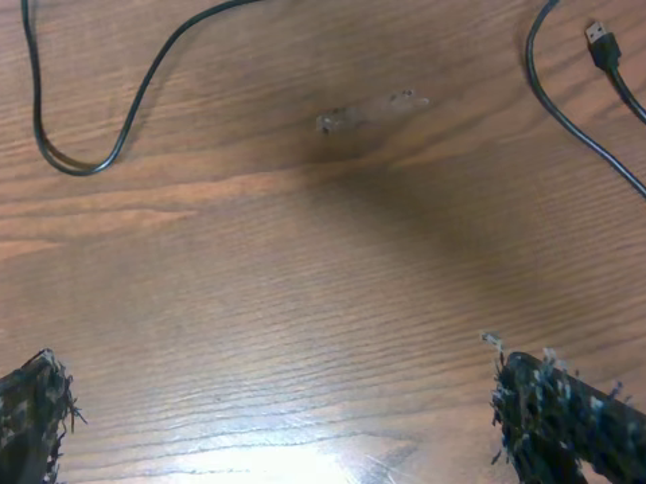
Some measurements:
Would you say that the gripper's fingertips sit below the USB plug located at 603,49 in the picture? Yes.
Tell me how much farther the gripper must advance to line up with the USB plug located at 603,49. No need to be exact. Roughly 26 centimeters.
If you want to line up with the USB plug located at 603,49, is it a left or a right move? Hmm, right.
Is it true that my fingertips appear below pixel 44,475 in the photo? No.
